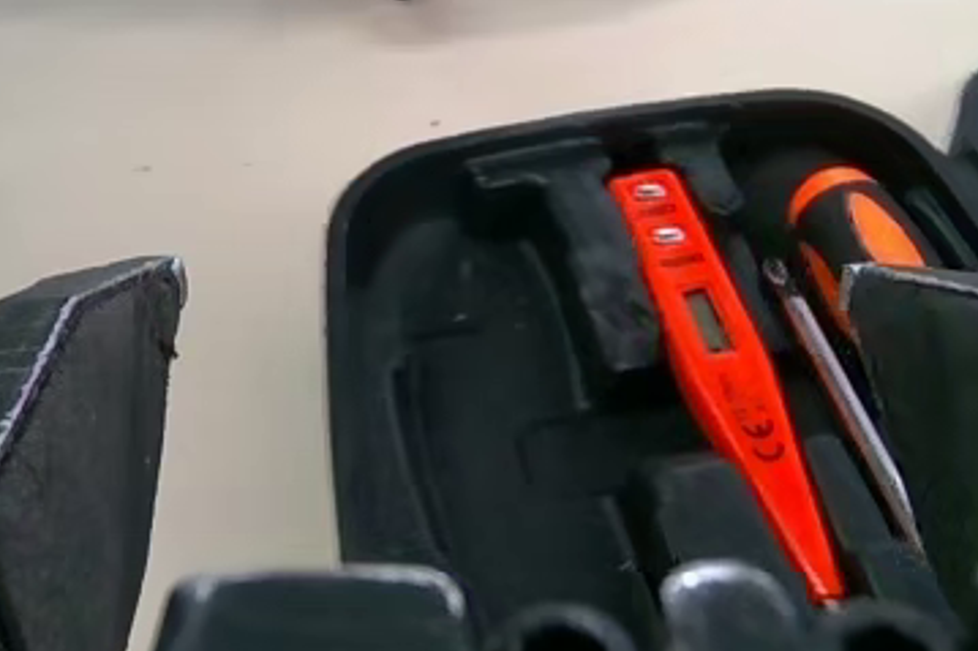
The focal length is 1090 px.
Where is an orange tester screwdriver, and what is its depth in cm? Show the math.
Pixel: (726, 377)
Edges: (690, 405), (775, 368)
Size in pixels = √((775 - 690)² + (405 - 368)²) = 93 px
Real size ≈ 1.8 cm
Depth = focal length × real size / size in pixels = 1090 × 1.8 / 93 = 21.1 cm
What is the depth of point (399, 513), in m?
0.184
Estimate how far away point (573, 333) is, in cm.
23.1
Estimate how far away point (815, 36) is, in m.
0.324
